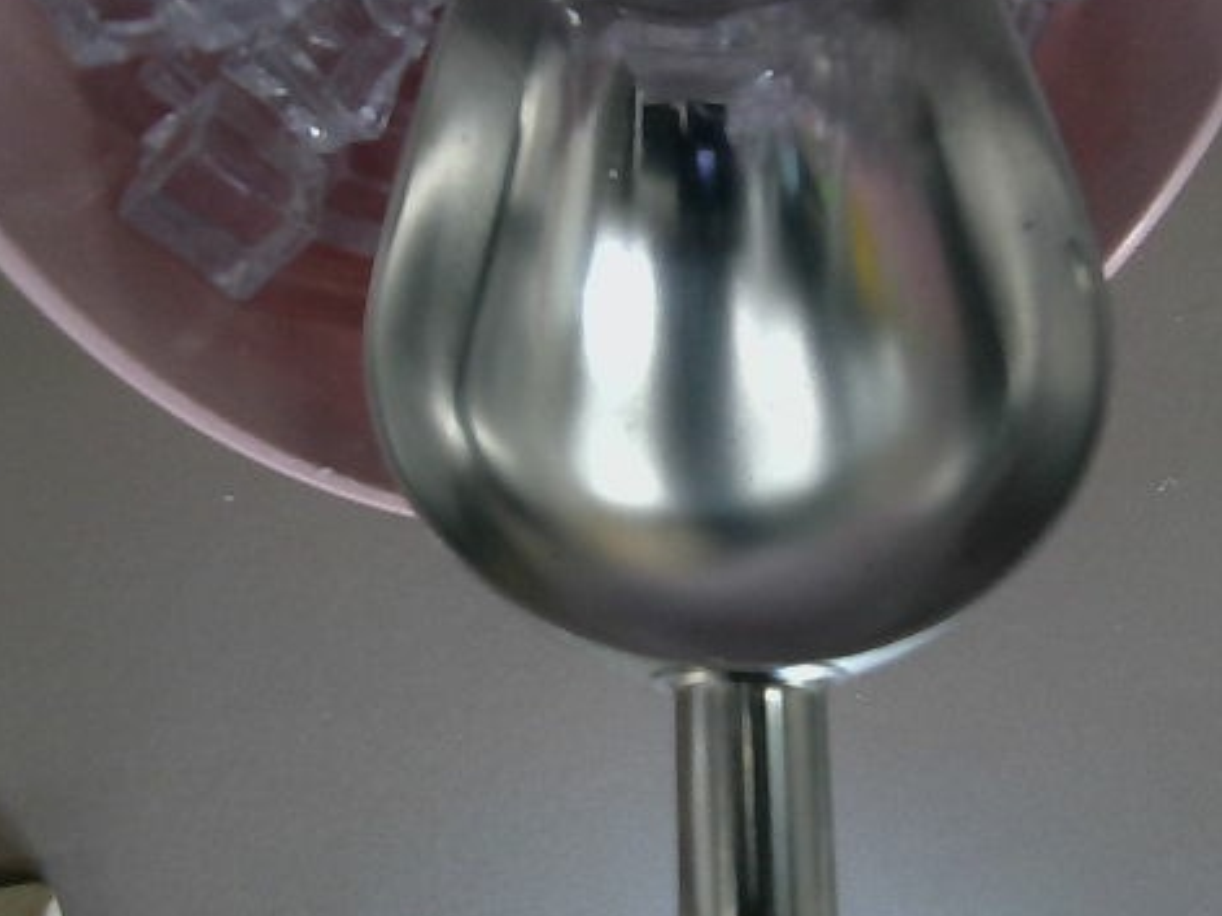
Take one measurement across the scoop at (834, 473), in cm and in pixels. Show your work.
Actual span ~ 7.1 cm
Endpoints: (497, 586), (1100, 385)
Span in pixels = sqrt((1100 - 497)**2 + (586 - 385)**2) = 636 px
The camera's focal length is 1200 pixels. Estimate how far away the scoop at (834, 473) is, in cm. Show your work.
Distance from the camera = focal length * actual span / span in pixels = 1200 * 7.1 / 636 = 13.4 cm
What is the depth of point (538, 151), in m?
0.136
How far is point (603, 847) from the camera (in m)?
0.337
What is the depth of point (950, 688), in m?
0.343
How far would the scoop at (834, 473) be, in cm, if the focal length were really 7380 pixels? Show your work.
Distance from the camera = focal length * actual span / span in pixels = 7380 * 7.1 / 636 = 82.4 cm
